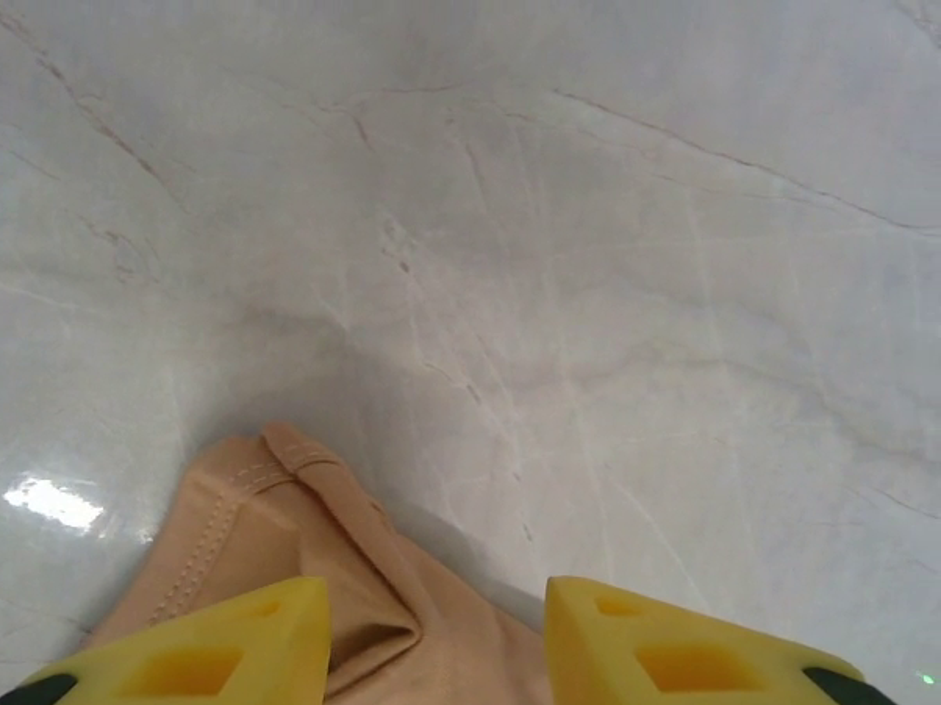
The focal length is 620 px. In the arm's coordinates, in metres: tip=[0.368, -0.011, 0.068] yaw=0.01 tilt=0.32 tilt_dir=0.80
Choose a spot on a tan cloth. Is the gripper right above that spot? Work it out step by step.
Tan cloth: pixel (432, 668)
Going straight down, the gripper lands at: (386, 485)
Error right in the picture ≈ 0.008 m
Error up in the picture ≈ -0.042 m
Picture right, in the arm's axes = (cos(yaw), sin(yaw)) = (cos(0.01), sin(0.01)) = (1.000, 0.010)
Picture up, in the arm's axes = (-sin(yaw), cos(yaw)) = (-0.010, 1.000)
Move = error right × picture right + error up × picture up = 0.008 × (1.000, 0.010) + (-0.042) × (-0.010, 1.000) = (0.008, -0.042) m
Target = tip + move = (0.368, -0.011) + (0.008, -0.042) = (0.376, -0.053) m
Length of the move = √(0.008² + (-0.042)²) = 0.043 m
Lined up (within 0.02 m)? 0.043 ≥ 0.02, so no
